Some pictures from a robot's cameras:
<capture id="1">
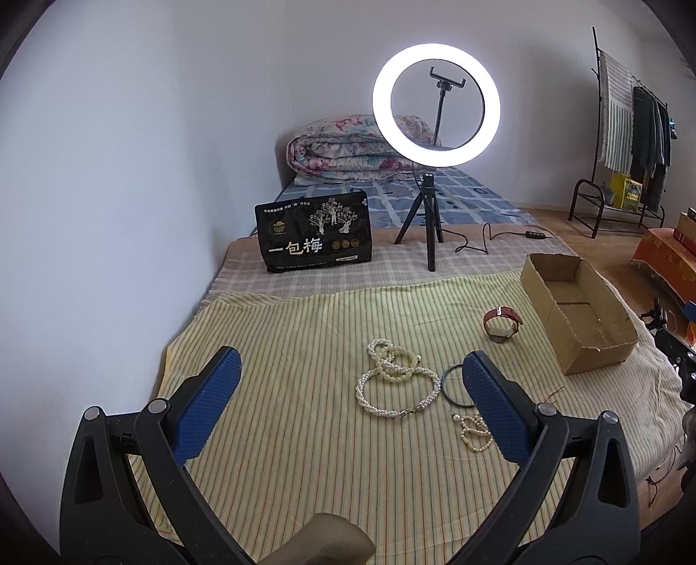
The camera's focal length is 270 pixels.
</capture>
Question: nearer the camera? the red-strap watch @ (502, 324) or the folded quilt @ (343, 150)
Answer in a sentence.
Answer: That's the red-strap watch.

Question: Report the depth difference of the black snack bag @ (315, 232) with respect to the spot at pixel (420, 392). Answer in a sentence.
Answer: It's 9.2 inches deeper.

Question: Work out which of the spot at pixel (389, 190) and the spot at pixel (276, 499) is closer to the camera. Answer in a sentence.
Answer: The spot at pixel (276, 499) sits closer.

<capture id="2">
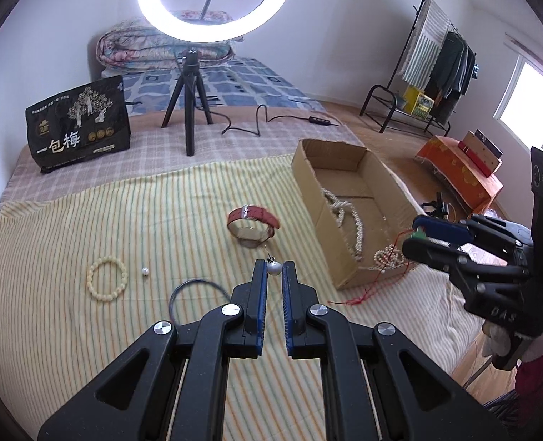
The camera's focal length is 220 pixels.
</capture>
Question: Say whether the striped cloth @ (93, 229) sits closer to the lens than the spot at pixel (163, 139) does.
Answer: Yep

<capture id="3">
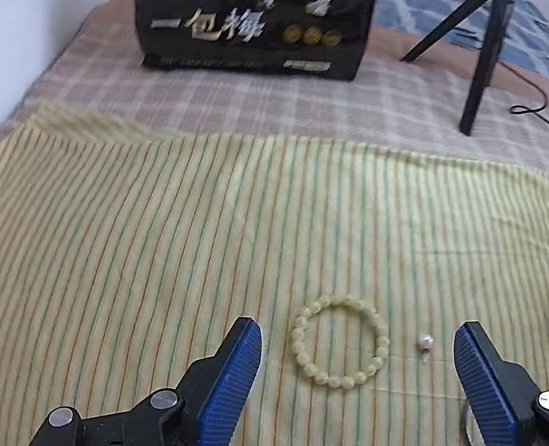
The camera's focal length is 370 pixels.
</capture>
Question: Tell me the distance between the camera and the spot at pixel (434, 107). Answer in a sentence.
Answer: It's about 14.4 inches away.

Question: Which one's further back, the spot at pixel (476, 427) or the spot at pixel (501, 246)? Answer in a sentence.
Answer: The spot at pixel (501, 246) is the more distant one.

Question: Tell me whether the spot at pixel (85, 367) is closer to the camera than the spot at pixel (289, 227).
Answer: Yep

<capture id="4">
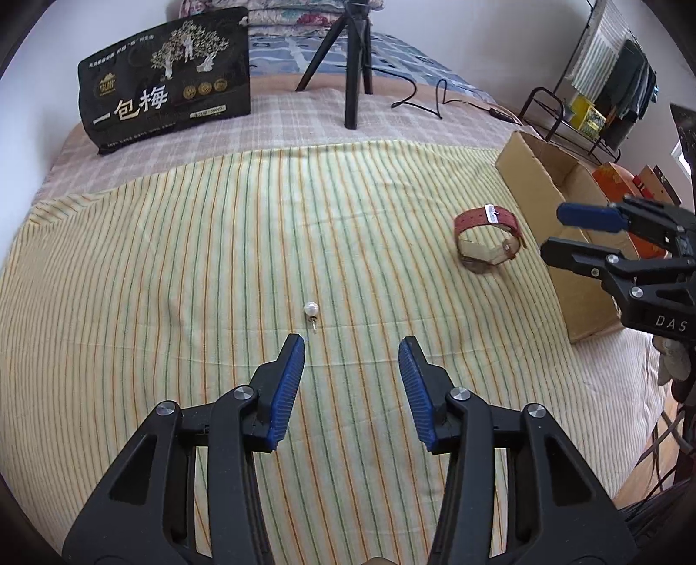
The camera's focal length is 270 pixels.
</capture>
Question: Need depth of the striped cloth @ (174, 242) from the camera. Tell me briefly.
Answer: About 6.7 inches from the camera.

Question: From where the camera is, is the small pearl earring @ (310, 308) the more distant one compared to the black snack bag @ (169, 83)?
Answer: Nope

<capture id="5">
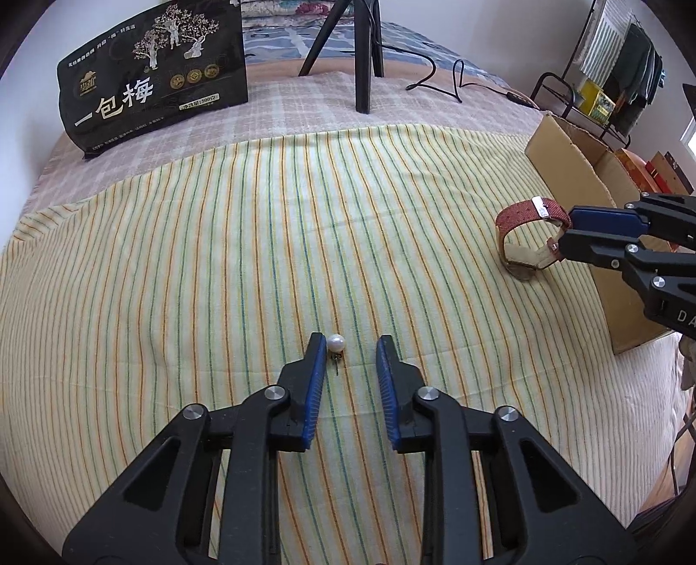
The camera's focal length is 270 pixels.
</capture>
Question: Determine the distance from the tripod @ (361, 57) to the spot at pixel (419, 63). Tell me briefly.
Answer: Looks like 14.3 inches.

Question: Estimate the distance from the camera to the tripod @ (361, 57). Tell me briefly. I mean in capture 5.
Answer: Estimated at 8.6 inches.

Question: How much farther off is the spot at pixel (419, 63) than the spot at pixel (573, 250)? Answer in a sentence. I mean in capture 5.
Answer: It's 13.1 inches farther away.

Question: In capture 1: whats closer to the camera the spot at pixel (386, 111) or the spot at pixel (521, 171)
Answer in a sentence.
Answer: I'd say the spot at pixel (386, 111).

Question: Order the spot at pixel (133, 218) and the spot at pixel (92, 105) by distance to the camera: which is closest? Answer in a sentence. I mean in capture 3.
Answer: The spot at pixel (133, 218) is closer.

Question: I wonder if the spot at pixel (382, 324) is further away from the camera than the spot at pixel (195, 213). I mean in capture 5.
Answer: Nope

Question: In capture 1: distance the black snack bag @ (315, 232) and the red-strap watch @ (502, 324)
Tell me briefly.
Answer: Around 15.7 inches.

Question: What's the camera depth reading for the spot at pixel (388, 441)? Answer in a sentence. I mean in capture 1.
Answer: The camera is 10.2 inches from the spot at pixel (388, 441).

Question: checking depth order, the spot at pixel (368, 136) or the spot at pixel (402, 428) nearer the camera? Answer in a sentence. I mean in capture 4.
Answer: The nearer one is the spot at pixel (402, 428).

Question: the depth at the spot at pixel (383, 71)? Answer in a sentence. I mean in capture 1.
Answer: It's roughly 14.6 inches from the lens.

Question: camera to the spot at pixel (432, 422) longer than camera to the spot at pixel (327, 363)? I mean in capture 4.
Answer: Nope

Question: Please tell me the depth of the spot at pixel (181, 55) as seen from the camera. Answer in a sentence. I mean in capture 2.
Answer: The camera is 30.5 inches from the spot at pixel (181, 55).

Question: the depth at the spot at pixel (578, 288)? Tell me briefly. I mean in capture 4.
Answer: Depth: 7.0 inches.

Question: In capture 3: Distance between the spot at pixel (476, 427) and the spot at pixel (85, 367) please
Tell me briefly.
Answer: roughly 9.4 inches

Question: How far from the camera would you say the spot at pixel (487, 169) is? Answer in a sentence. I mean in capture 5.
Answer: It's 8.3 inches away.

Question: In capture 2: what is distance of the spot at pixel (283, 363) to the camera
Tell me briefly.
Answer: Somewhere near 7.9 inches.

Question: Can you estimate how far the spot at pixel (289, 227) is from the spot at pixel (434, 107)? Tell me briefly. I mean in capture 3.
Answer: About 9.2 inches.

